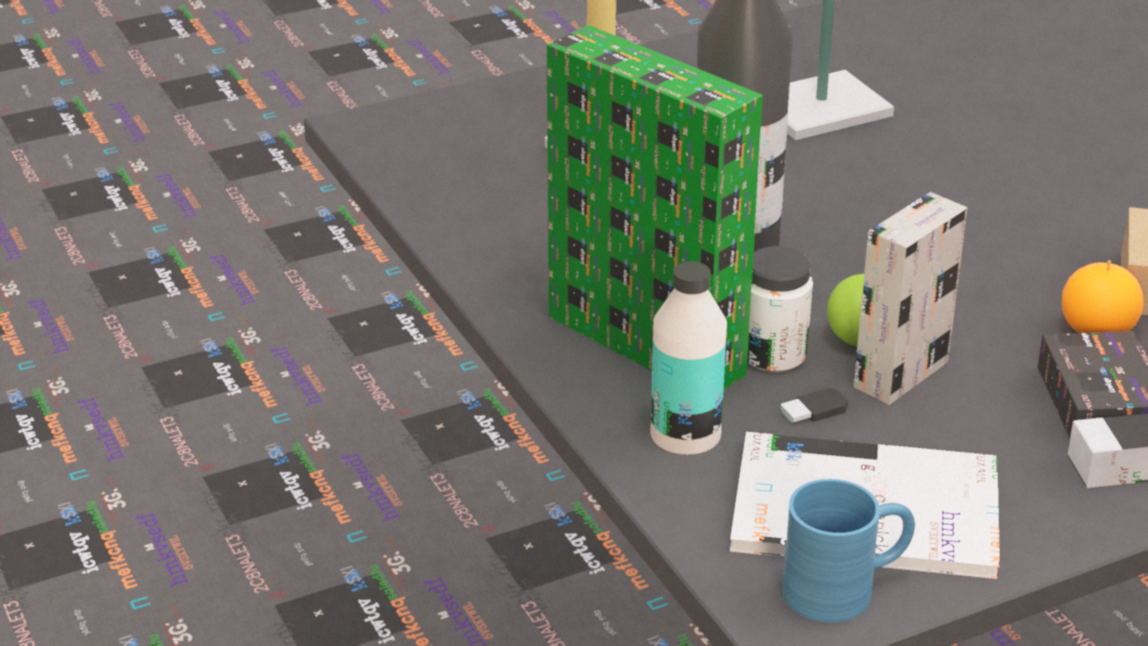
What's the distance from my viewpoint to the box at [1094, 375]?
1.75m
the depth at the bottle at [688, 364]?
1.67m
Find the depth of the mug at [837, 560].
1.51m
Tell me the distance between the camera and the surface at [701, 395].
1.69m
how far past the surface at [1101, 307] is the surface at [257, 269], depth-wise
1.49m
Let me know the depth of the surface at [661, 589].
2.66m
